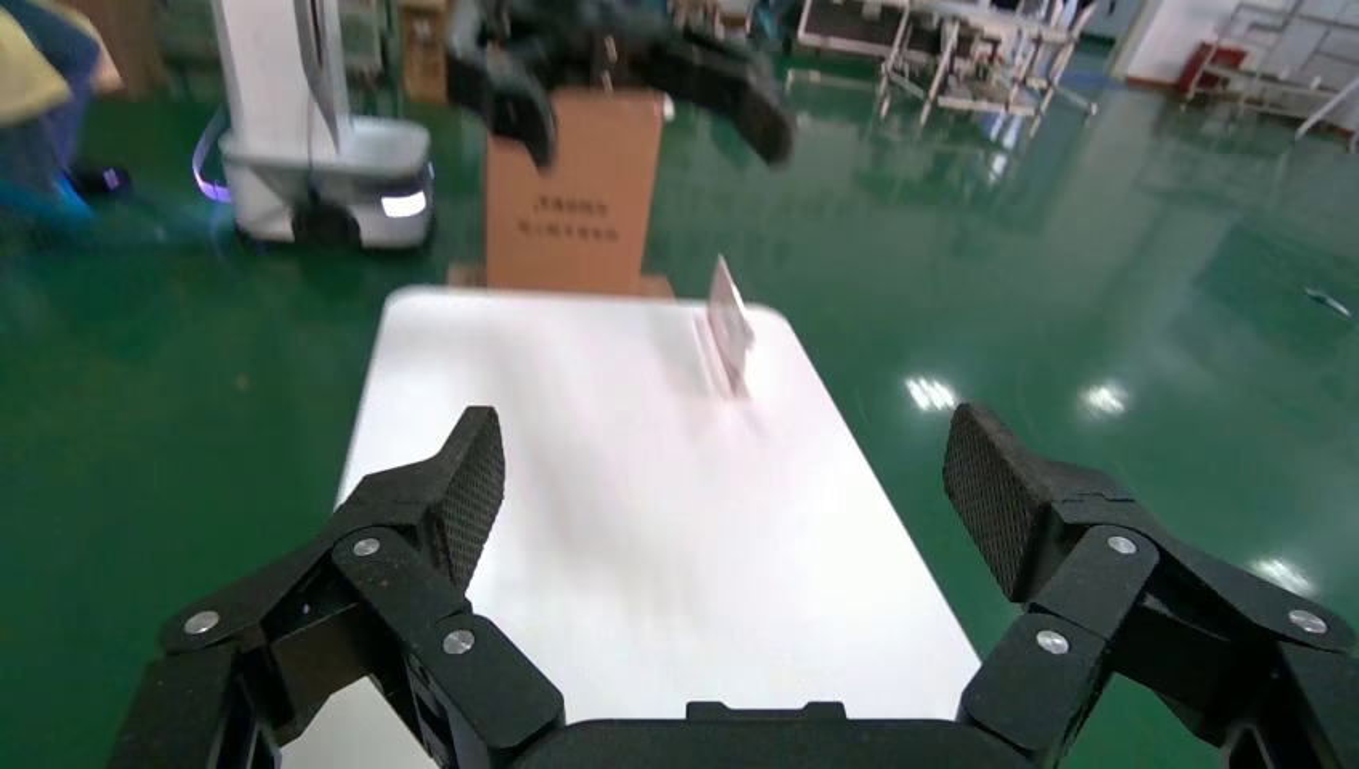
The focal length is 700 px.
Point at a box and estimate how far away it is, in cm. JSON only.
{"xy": [568, 215], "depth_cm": 190.9}
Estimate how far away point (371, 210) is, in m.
2.304
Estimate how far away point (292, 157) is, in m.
2.149
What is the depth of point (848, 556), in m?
0.695
